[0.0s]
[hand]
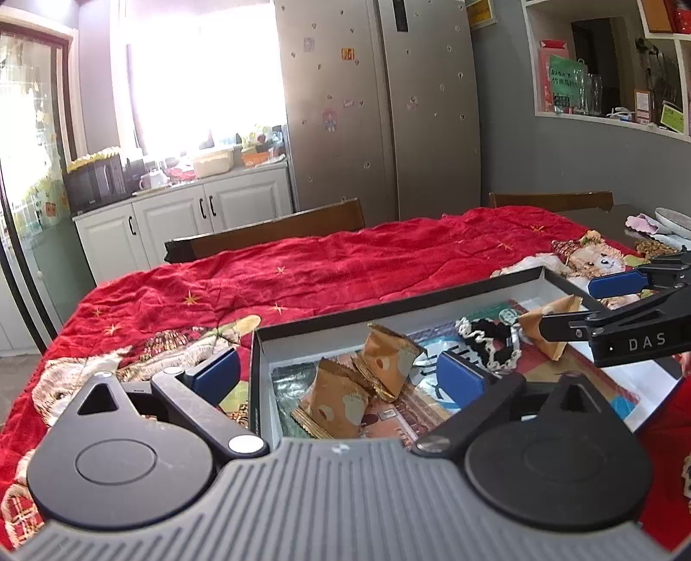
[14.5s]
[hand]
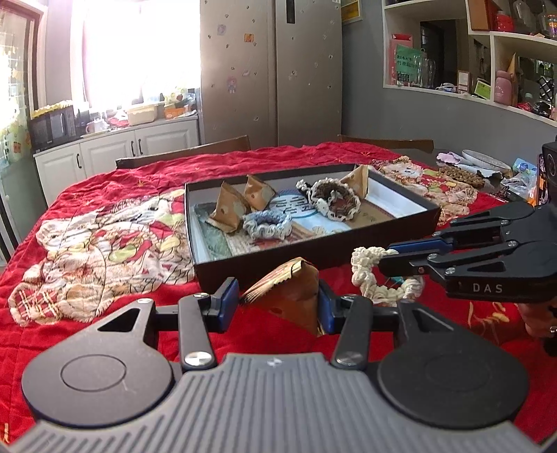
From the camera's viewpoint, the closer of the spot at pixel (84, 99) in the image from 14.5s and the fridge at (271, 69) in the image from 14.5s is the fridge at (271, 69) in the image from 14.5s.
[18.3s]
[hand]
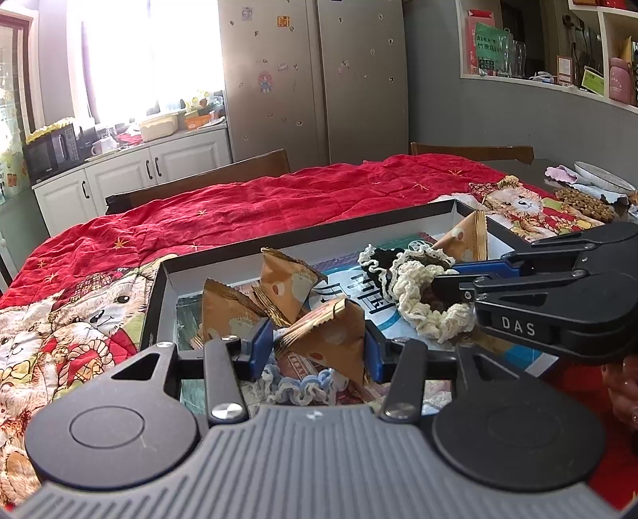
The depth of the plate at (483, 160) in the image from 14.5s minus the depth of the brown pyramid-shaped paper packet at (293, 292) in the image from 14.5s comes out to 55 cm.
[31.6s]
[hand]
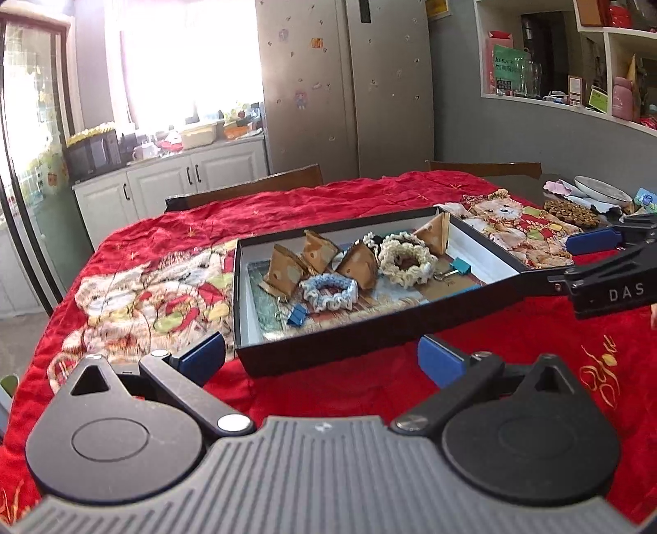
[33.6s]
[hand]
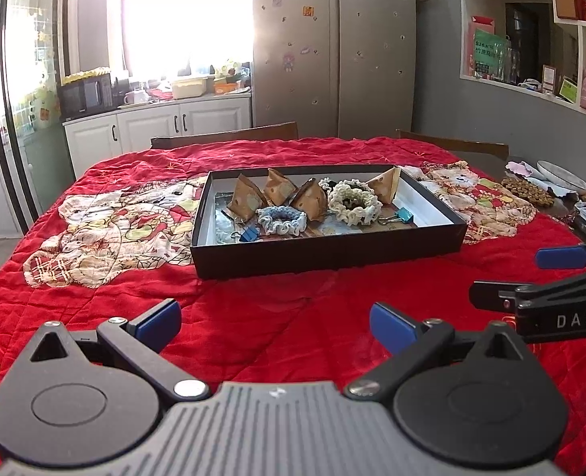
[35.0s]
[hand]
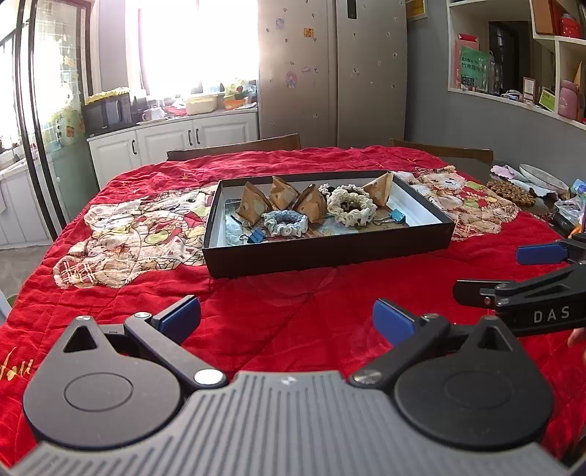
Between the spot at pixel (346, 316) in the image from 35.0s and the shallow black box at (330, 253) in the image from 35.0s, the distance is 8 cm.
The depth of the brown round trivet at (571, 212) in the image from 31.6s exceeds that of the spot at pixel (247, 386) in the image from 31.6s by 29 cm.
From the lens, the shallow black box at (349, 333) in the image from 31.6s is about 25 cm away.
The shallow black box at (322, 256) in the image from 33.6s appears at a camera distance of 31 cm.
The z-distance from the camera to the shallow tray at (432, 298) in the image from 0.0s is 30 cm.
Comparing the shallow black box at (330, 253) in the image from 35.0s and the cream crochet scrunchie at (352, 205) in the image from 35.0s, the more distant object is the cream crochet scrunchie.
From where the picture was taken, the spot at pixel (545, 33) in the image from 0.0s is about 86 cm away.
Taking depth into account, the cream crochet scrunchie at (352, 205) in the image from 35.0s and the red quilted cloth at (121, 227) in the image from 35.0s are 39 cm apart.
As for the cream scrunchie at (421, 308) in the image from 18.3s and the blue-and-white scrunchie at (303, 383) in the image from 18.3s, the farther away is the cream scrunchie.
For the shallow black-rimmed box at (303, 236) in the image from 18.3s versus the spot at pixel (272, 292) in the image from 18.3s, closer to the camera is the spot at pixel (272, 292) in the image from 18.3s.
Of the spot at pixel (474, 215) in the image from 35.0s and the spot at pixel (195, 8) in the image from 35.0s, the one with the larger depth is the spot at pixel (195, 8) in the image from 35.0s.
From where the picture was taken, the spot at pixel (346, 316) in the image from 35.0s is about 25 cm away.
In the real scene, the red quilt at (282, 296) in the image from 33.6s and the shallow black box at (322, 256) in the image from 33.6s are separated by 6 cm, point to point.
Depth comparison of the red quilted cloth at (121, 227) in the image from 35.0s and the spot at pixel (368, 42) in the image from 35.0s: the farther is the spot at pixel (368, 42) in the image from 35.0s.
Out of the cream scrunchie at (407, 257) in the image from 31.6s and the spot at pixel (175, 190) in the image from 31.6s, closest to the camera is the cream scrunchie at (407, 257) in the image from 31.6s.
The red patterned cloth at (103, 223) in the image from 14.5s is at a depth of 36 cm.
